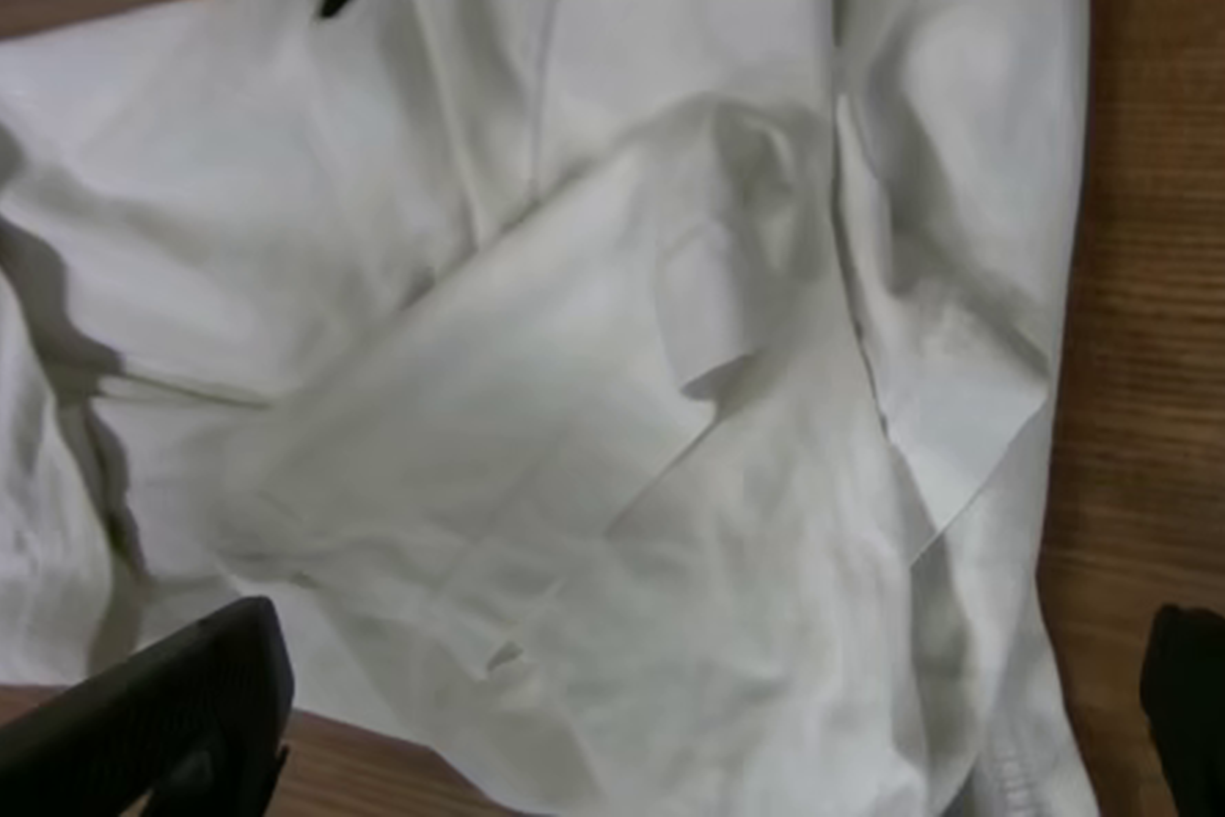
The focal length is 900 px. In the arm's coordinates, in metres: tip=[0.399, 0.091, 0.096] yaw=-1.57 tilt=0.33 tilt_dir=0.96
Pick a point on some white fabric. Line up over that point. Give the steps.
White fabric: pixel (477, 312)
Going straight down, the gripper lands at: (849, 410)
Error right in the image ~ -0.080 m
Error up in the image ~ 0.013 m
Image right, in the arm's axes = (cos(yaw), sin(yaw)) = (cos(-1.57), sin(-1.57)) = (0.001, -1.000)
Image up, in the arm's axes = (-sin(yaw), cos(yaw)) = (1.000, 0.001)
Move = error right * image right + error up * image up = -0.080 * (0.001, -1.000) + 0.013 * (1.000, 0.001) = (0.013, 0.080) m
New position = tip + move = (0.399, 0.091) + (0.013, 0.080) = (0.412, 0.171) m
Distance to move = sqrt(0.013**2 + 0.080**2) = 0.081 m
Lined up before moving (within 0.02 m)? 0.081 >= 0.02, so no
